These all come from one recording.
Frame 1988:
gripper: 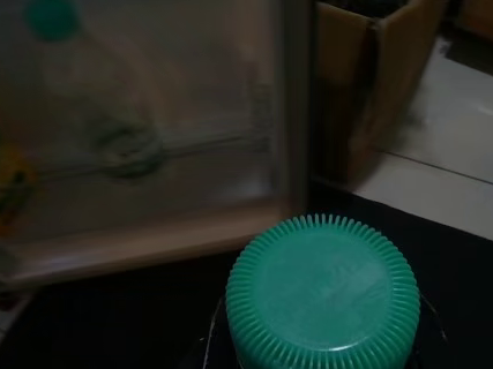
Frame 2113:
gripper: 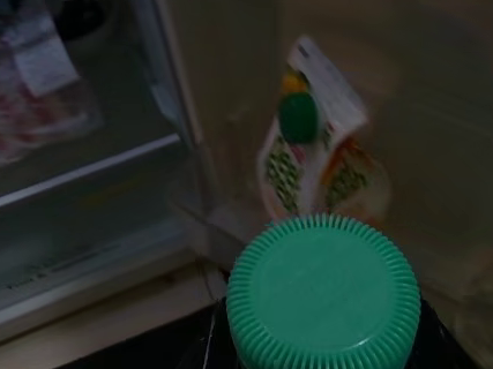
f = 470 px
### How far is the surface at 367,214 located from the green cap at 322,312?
Around 144 millimeters

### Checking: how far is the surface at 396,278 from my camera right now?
Around 72 millimeters

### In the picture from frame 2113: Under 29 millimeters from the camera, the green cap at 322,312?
No

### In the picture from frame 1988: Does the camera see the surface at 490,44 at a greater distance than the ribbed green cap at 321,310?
Yes

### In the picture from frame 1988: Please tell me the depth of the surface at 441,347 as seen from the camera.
Around 70 millimeters

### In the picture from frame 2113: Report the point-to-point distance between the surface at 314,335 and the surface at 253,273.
Around 14 millimeters

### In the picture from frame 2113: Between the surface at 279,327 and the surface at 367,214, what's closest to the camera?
The surface at 279,327

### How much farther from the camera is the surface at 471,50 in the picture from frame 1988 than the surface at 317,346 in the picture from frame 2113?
797 millimeters

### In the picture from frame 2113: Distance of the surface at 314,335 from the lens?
Around 65 millimeters

